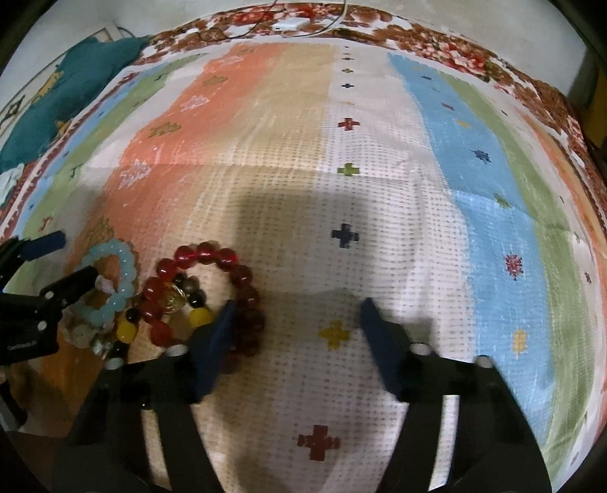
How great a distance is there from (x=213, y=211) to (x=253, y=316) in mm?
76

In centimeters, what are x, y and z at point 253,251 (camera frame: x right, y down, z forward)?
(-2.8, 0.1, 13.1)

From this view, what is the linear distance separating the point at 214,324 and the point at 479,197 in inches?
8.13

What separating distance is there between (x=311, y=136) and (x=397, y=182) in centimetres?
8.1

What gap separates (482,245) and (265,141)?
0.614ft

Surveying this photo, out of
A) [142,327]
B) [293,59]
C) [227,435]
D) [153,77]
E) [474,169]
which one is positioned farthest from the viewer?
[153,77]

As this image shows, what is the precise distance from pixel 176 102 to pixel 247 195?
0.715ft

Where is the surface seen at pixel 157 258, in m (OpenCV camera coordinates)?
(-0.093, 0.006, 0.129)

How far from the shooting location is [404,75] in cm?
27.1

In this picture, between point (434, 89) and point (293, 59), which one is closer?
point (434, 89)

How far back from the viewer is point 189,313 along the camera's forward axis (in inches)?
4.43

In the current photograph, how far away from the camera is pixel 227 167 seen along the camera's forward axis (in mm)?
165

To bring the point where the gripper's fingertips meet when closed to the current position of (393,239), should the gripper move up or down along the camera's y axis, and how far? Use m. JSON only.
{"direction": "up", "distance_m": 0.042}

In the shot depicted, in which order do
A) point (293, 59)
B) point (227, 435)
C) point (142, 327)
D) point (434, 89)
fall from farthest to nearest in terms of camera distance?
1. point (293, 59)
2. point (434, 89)
3. point (142, 327)
4. point (227, 435)

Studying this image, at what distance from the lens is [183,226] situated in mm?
140

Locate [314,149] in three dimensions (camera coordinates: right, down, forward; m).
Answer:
(0.009, -0.077, 0.171)

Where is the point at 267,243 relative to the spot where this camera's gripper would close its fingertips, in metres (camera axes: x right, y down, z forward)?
(-0.021, -0.040, 0.004)

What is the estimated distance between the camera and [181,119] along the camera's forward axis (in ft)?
0.679

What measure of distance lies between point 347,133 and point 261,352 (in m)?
0.179

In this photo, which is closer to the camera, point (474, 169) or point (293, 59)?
point (474, 169)

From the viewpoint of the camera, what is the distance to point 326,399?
0.094 meters

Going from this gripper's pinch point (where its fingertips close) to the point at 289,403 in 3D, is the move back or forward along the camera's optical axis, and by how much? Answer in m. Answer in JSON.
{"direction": "back", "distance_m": 0.036}

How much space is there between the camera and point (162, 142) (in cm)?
18.7

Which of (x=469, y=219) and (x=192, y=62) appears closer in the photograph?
(x=469, y=219)

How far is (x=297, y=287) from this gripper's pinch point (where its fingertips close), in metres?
0.018

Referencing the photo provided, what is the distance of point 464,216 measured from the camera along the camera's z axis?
14.0cm

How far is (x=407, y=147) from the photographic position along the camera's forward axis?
0.174 m
